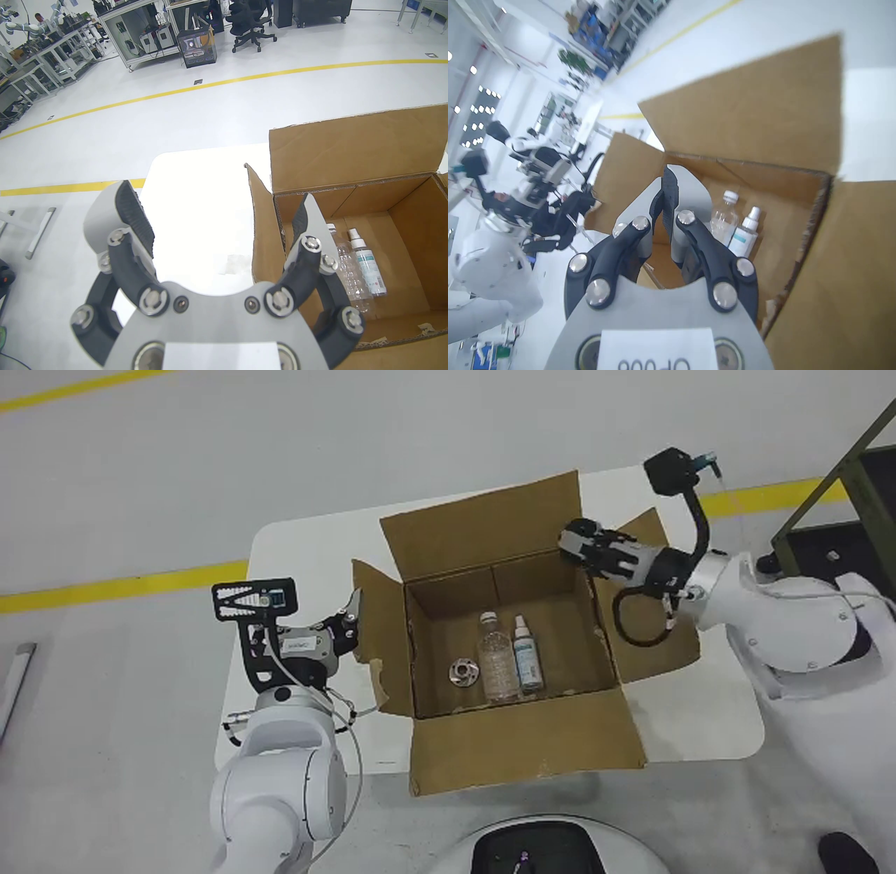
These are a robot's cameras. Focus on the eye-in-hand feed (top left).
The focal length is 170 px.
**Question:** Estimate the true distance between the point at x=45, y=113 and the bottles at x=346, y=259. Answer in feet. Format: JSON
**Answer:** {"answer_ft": 14.9}

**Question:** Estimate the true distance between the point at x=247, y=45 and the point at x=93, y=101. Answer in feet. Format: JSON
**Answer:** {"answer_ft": 8.7}

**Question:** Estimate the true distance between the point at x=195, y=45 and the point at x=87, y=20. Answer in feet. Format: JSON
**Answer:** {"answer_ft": 13.3}

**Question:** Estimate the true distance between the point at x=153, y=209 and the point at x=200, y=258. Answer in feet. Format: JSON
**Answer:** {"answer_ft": 0.7}

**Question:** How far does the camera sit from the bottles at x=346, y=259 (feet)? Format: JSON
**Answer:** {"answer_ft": 1.1}

